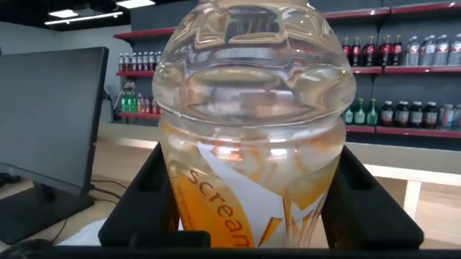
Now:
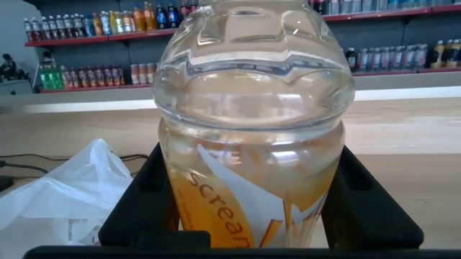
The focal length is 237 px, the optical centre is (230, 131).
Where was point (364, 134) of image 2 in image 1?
out of view
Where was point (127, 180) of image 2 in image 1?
hidden
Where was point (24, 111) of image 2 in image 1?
[115, 142]
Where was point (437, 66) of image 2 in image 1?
out of view
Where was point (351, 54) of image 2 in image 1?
[430, 109]
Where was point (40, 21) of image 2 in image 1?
[131, 56]
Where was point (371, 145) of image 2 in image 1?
out of view
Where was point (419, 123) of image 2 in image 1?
out of view
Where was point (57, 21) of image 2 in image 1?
[144, 56]
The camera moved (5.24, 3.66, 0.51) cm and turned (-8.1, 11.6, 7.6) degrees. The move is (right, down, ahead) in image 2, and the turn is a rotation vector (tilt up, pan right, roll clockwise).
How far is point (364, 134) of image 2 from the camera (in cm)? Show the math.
Same point in image 1: out of view, so can't triangulate
Estimated depth ~ 46.9 cm
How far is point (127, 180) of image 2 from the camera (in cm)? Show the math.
Same point in image 1: hidden, so can't triangulate
Estimated depth ~ 36.9 cm
